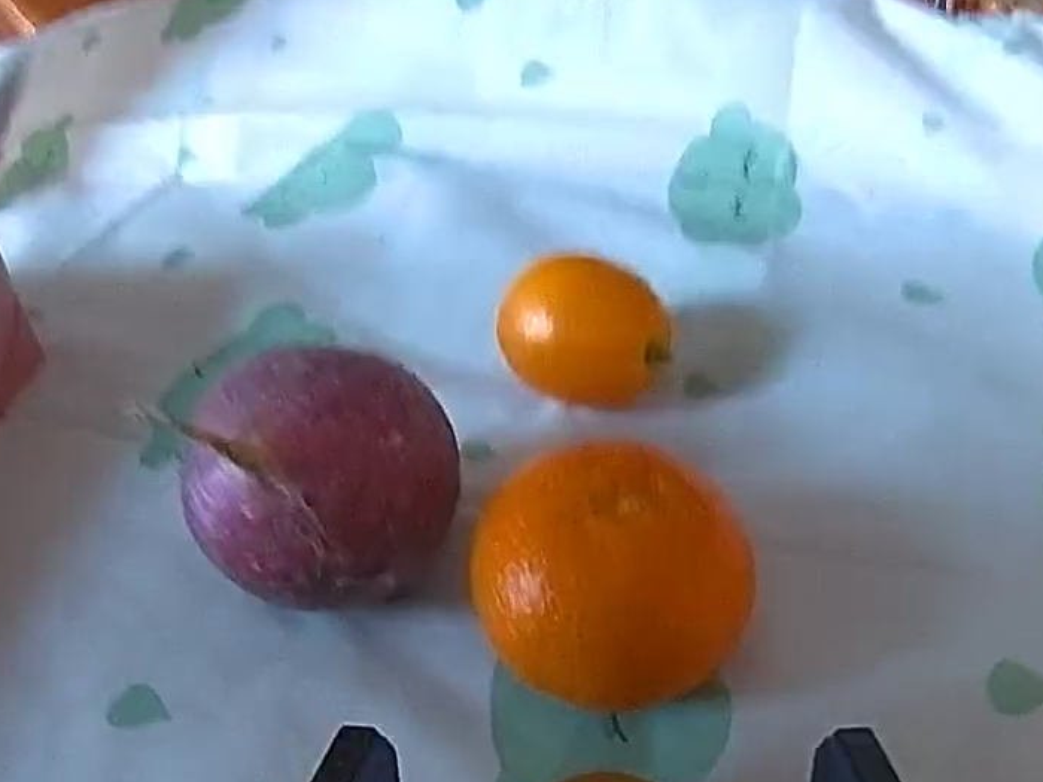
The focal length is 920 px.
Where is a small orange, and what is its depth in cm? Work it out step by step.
Pixel: (583, 331)
Endpoints: (502, 297), (667, 366)
Apparent span = sqrt((667 - 502)^2 + (366 - 297)^2) = 179 px
Real span: about 4.1 cm
Depth = focal length * real span / apparent span = 920 * 4.1 / 179 = 21.1 cm
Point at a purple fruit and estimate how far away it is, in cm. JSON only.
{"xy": [322, 477], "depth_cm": 14.1}
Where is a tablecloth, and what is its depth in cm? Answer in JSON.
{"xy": [888, 410], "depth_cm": 20.7}
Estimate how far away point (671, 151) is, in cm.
29.3
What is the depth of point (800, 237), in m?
0.267
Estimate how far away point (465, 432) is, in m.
0.208
